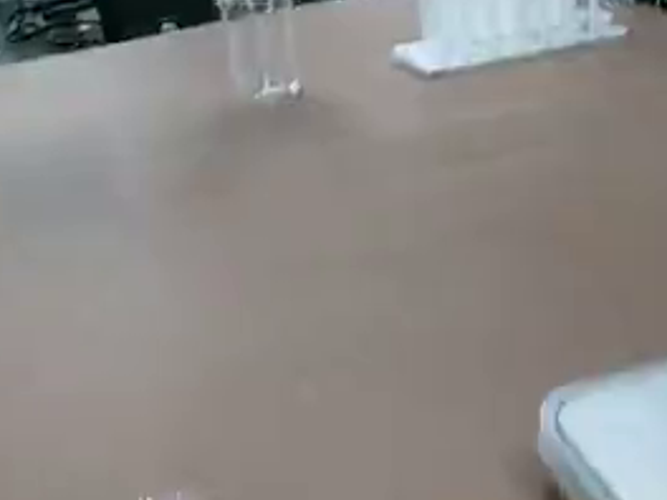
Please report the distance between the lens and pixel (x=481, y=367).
47.0cm.

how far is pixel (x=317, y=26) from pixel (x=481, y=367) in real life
88.9cm.

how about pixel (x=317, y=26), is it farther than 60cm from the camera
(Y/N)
Y.

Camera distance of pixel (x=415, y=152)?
78.0cm.

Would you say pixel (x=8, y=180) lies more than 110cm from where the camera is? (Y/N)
N.

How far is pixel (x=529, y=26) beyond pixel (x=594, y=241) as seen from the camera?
42.4cm.

